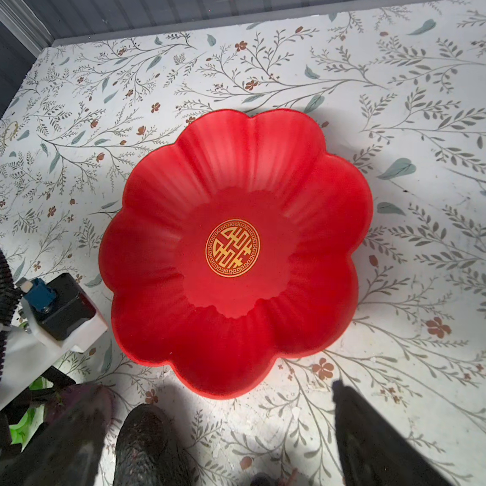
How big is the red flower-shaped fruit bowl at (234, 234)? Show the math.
Actual size ≈ 24.4 cm
Edge pixels: (116, 339), (352, 166)
Size in the image = √((352 − 116)² + (339 − 166)²) = 293 px
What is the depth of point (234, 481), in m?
0.229
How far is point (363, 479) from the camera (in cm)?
7.9
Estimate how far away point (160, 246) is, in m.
0.319
